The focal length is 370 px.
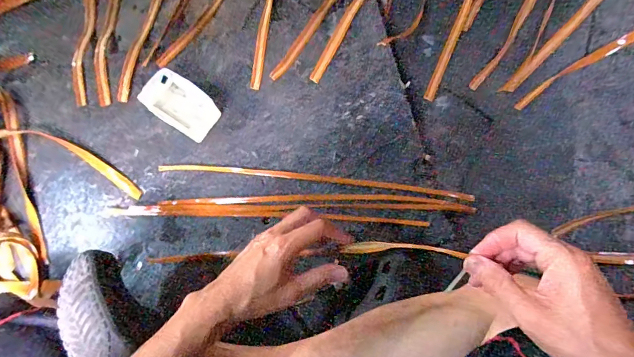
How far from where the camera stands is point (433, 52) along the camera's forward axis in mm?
620

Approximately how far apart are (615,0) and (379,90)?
430 millimetres

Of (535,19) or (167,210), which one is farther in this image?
(535,19)

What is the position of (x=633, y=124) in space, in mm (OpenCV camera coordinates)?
(506, -86, 597)

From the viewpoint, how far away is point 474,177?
576mm

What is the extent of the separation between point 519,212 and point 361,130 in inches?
10.53

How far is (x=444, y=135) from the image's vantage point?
1.929ft

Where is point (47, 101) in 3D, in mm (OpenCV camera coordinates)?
(-430, -123, 594)

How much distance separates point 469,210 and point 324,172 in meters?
0.224

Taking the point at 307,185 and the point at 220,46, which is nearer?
the point at 307,185

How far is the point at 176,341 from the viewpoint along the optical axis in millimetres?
338

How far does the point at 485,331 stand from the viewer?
36.7 cm

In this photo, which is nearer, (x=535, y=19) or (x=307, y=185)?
(x=307, y=185)

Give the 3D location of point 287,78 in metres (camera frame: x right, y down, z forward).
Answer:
(-0.047, -0.158, 0.592)

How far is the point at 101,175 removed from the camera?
0.567 meters

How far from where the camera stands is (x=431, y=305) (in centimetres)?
41.3

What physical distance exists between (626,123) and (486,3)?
0.980ft

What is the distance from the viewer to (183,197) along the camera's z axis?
1.840 ft

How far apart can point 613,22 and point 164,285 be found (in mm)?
819

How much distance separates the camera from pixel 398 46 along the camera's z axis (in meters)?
0.595

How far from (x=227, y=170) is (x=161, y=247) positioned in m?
0.147
